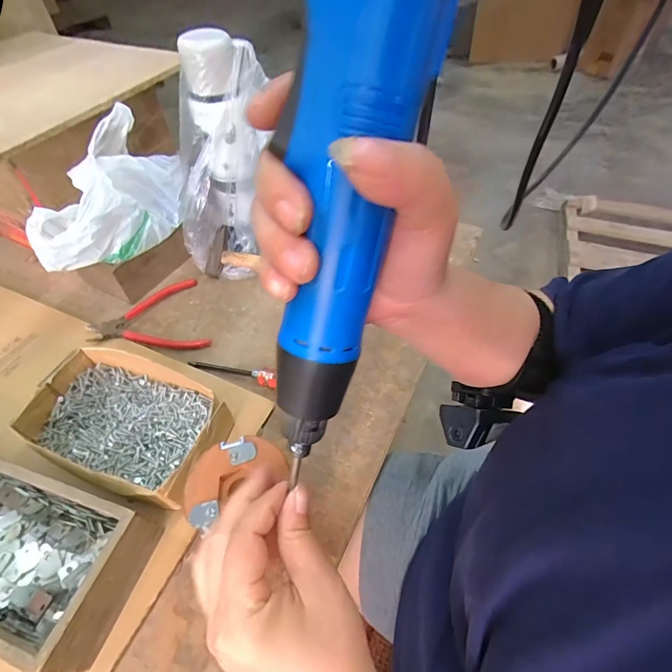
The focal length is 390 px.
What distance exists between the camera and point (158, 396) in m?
0.398

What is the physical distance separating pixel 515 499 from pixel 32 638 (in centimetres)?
33.7

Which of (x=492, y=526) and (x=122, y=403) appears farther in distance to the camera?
(x=122, y=403)

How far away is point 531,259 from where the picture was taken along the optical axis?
4.870 ft

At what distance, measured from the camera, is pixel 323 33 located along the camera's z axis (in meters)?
0.125

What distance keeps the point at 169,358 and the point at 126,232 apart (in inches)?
6.34

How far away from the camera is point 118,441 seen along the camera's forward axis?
0.370 metres

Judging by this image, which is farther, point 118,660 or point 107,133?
point 107,133

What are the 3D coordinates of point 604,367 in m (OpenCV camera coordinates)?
(0.149, 0.017, 0.215)

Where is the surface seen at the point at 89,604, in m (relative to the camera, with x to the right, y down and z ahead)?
(-0.170, 0.185, 0.267)

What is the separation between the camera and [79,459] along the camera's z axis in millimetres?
360

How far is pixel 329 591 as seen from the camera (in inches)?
7.05

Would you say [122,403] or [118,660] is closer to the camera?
[118,660]

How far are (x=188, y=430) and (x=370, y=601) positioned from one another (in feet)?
0.835

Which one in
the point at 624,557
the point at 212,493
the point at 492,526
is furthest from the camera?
the point at 212,493

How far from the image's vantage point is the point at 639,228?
1480mm

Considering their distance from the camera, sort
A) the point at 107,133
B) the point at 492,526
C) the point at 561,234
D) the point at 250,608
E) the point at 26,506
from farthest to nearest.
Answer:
the point at 561,234, the point at 107,133, the point at 26,506, the point at 492,526, the point at 250,608

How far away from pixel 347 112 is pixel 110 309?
1.683 ft

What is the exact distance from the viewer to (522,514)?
0.614 feet

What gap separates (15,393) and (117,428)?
155mm

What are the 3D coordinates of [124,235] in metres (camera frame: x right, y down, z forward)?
(-0.255, -0.122, 0.465)

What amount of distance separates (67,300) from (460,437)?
55.2cm

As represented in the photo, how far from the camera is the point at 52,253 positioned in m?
0.410
